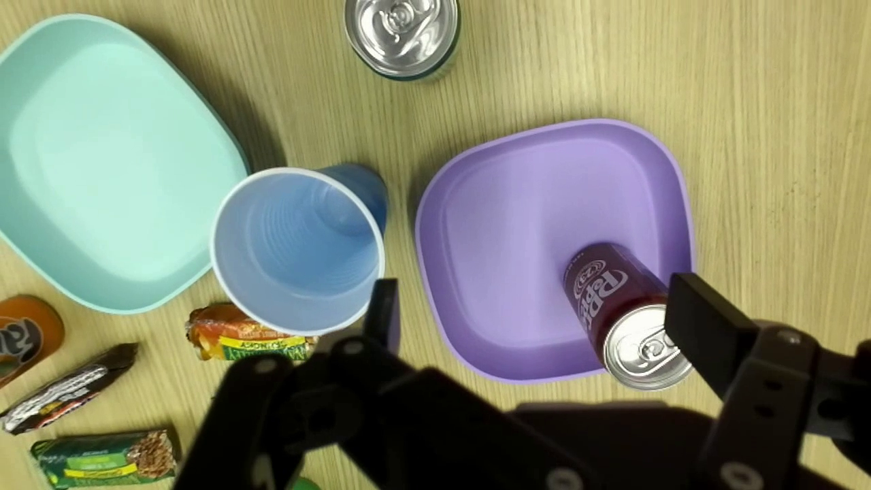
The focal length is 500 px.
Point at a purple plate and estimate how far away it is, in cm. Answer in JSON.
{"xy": [503, 205], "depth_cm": 36.3}
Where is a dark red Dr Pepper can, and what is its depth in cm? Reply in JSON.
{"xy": [599, 293], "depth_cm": 30.1}
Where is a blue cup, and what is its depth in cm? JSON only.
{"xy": [299, 252], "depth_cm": 32.6}
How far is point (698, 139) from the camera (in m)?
0.34
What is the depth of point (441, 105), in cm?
34.3
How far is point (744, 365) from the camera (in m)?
0.10
